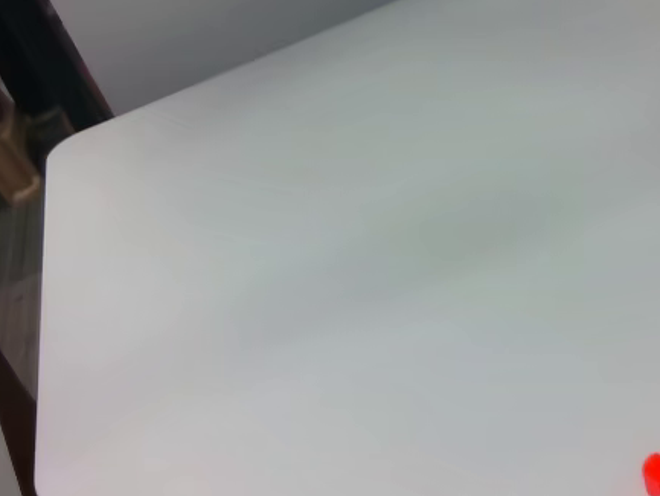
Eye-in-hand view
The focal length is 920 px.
The distance between the camera and the spot at column 267, row 319 comes out to 51.2 centimetres.
Looking through the camera, the spot at column 81, row 217 is about 68.1 centimetres away.
The real-world distance between the spot at column 81, row 217 and the spot at column 485, row 41 is approximately 32.0 centimetres.
Behind the spot at column 656, row 165, at a greater camera distance, sits the spot at column 31, row 164, by 239.4 centimetres.
In terms of distance to the camera, between the spot at column 121, row 454 and the spot at column 544, row 386 the larger belongs to the spot at column 121, row 454.
The spot at column 485, row 41 sits 67.6 centimetres from the camera.
